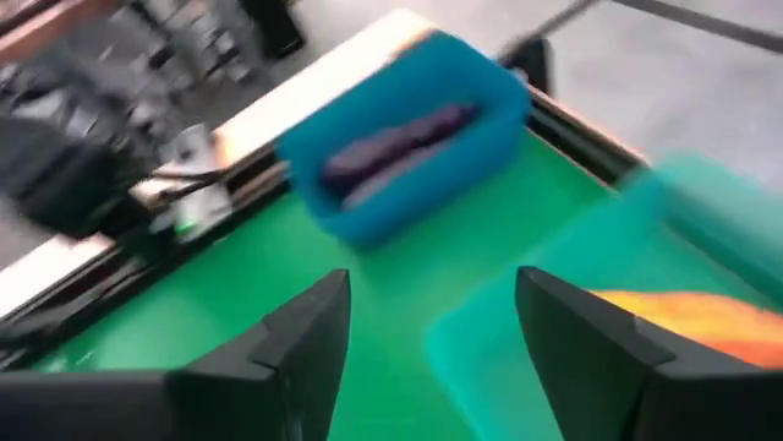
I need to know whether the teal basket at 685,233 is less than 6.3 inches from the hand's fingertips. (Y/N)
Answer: N.
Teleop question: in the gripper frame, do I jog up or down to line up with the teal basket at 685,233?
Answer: Down.
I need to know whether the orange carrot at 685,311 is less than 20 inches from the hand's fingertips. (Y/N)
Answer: Y.
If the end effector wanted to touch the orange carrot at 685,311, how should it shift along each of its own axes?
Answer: 6.2 inches to the right / 2.8 inches down / 3.7 inches forward.
